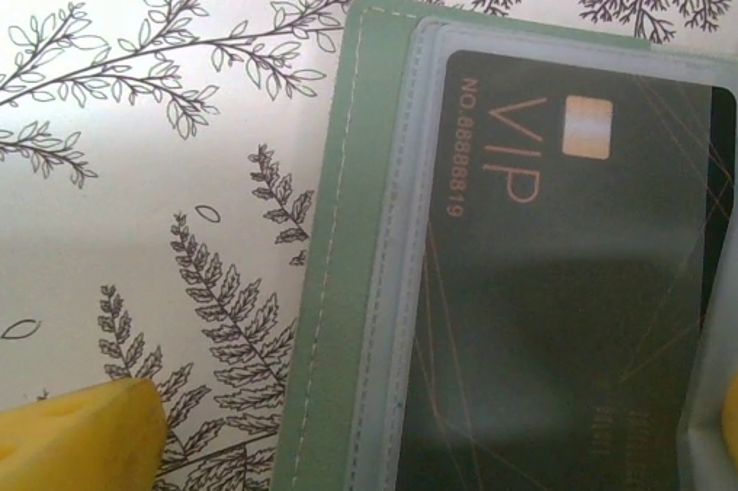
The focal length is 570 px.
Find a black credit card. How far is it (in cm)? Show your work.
Location: (580, 204)
Edges: (420, 295), (700, 329)
Span in the image = √((700 − 420)² + (329 − 295)²) = 282 px
Physical span ≈ 4.8 cm
Distance from the camera = focal length × physical span ÷ span in the image = 570 × 4.8 ÷ 282 = 9.7 cm
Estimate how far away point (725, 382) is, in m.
0.093
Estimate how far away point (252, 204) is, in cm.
10.7
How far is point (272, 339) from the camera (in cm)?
10.2
